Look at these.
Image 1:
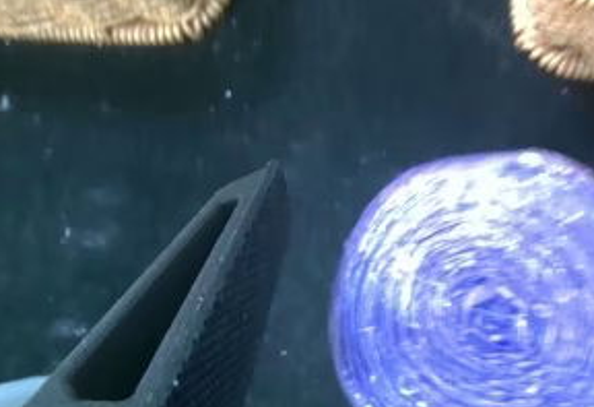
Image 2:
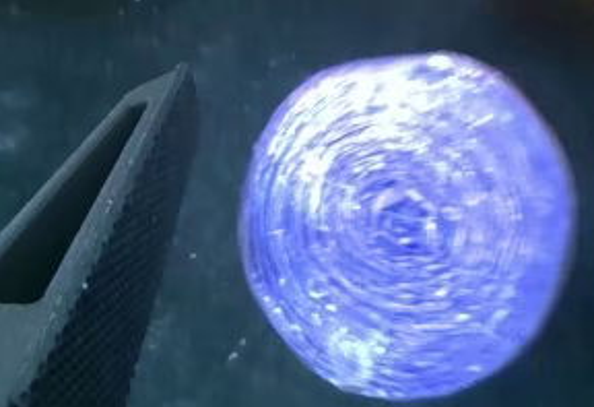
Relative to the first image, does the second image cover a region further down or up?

down

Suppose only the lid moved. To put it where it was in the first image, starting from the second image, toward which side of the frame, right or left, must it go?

right

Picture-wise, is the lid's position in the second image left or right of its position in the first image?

left

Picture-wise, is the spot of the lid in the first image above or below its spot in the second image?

below

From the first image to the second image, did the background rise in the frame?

yes

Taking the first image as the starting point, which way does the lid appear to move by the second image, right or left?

left

